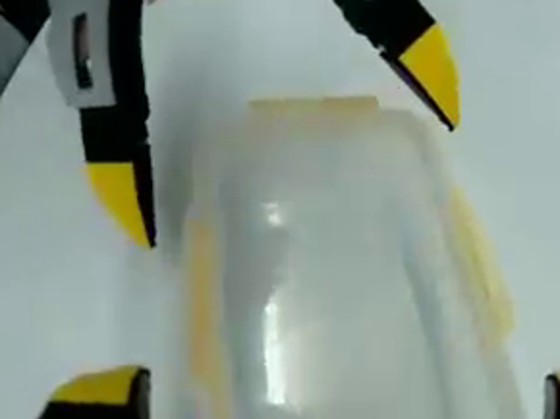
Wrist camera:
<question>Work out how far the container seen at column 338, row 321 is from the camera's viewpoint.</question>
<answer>Around 20.6 cm.</answer>
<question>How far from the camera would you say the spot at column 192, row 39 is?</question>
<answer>Around 32.8 cm.</answer>
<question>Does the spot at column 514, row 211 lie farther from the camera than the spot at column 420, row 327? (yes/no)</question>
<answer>Yes.</answer>
